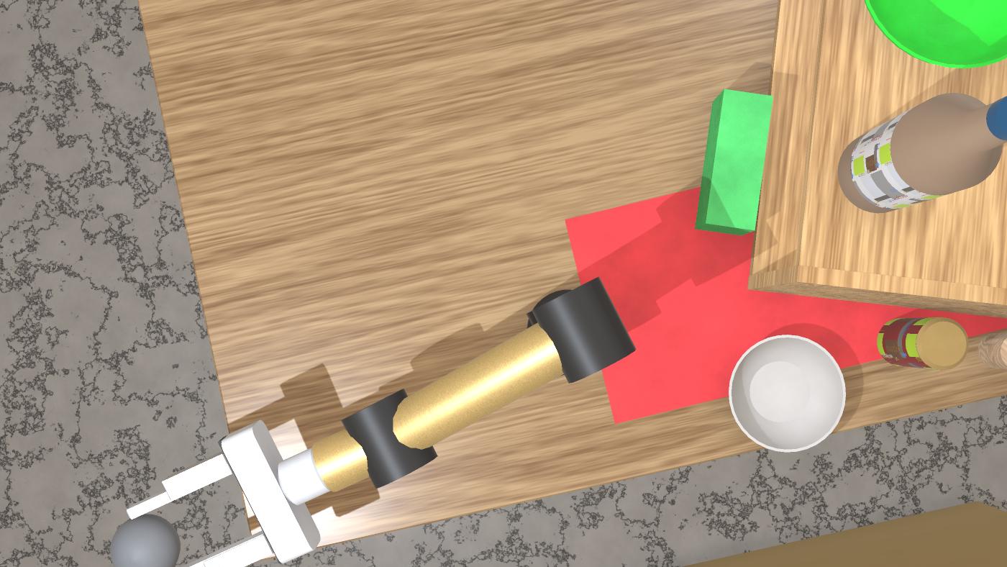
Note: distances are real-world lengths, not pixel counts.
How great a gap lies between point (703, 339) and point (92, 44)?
1.470 metres

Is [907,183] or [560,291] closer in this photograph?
[907,183]

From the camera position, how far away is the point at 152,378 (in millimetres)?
2233

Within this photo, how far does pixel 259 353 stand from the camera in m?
1.322

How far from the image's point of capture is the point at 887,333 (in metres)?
1.287

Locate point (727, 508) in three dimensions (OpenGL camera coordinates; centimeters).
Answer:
(42.1, -42.3, -222.4)

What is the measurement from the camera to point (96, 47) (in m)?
2.256

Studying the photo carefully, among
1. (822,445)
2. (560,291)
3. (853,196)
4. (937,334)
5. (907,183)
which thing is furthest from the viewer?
(822,445)

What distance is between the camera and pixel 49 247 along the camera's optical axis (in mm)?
2242

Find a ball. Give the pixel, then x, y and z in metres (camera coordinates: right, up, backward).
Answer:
(145, 543), at (-0.345, -0.251, -1.140)

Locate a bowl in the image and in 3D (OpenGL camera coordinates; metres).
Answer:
[787,393], at (0.316, -0.122, -1.315)

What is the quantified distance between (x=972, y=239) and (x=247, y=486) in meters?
0.722

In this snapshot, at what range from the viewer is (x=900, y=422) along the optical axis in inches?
87.76

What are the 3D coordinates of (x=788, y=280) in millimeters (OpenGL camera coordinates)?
(273, 2, -1132)

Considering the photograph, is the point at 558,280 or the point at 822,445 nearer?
the point at 558,280

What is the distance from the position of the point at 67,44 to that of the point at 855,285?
1701mm

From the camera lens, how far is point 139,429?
223.0 centimetres

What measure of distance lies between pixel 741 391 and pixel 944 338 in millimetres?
225

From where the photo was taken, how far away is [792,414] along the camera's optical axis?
51.72 inches
